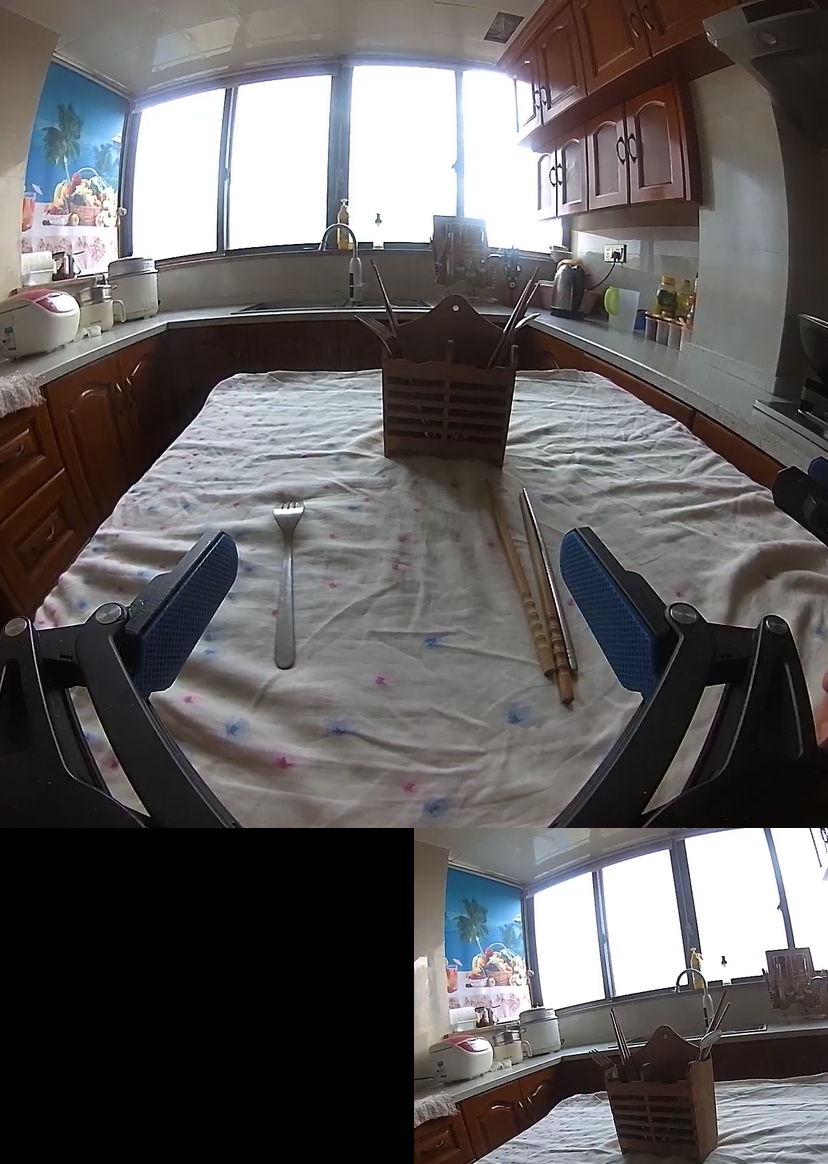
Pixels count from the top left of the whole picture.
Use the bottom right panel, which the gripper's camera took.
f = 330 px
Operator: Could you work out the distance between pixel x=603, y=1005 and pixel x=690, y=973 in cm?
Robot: 66
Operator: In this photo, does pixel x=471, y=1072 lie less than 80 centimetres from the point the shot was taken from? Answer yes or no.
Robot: No.
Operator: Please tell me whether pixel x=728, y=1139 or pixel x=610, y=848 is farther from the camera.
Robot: pixel x=610, y=848
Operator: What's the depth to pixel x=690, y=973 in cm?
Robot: 211
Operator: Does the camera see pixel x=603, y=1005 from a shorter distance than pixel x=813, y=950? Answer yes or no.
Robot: No.
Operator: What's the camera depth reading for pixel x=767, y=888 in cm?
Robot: 201
